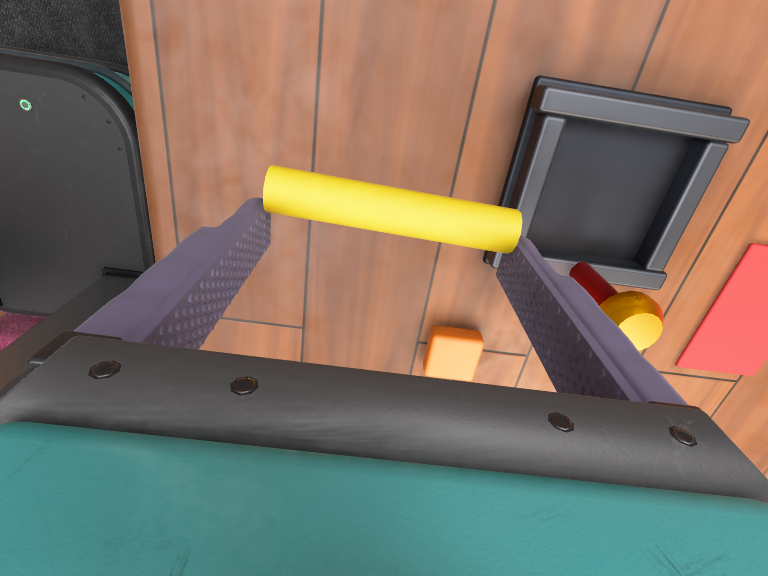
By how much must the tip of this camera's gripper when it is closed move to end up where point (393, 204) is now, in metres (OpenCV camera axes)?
(0.002, -0.013, -0.023)

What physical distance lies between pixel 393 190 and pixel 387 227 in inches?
0.68

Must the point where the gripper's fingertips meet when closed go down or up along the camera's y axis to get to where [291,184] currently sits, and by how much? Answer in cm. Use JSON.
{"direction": "up", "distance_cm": 2.1}

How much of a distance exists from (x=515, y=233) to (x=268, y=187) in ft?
0.379

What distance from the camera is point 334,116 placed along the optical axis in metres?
0.266

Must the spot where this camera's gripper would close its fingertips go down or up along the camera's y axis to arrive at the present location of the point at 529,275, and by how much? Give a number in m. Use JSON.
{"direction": "down", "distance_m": 0.020}

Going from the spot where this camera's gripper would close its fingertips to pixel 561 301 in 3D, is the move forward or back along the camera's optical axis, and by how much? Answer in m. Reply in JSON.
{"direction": "back", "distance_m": 0.062}

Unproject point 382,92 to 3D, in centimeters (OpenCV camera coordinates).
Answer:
(-0.1, -12.6, 25.9)

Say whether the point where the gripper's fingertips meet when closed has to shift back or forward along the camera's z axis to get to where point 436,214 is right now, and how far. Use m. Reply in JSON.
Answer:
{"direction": "back", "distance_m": 0.021}

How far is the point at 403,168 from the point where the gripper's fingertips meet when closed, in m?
0.095

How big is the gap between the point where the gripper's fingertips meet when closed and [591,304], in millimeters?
100

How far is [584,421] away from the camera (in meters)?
0.076

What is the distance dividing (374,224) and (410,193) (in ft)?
0.073

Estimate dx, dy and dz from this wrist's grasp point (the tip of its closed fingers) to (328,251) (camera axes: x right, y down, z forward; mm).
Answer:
(-45, -3, 105)

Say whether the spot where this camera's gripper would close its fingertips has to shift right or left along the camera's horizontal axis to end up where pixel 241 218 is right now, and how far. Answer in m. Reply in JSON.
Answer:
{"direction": "left", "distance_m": 0.062}

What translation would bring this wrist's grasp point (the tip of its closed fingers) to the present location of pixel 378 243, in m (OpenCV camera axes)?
(-0.006, -0.009, 0.102)

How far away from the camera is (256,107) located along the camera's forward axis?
0.263m

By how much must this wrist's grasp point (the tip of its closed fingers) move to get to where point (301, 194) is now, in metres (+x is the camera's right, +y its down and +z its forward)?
(-0.039, -0.017, -0.026)

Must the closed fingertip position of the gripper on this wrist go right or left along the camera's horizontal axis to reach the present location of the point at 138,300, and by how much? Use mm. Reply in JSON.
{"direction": "left", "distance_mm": 68}

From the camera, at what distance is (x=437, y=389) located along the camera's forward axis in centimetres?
7.8
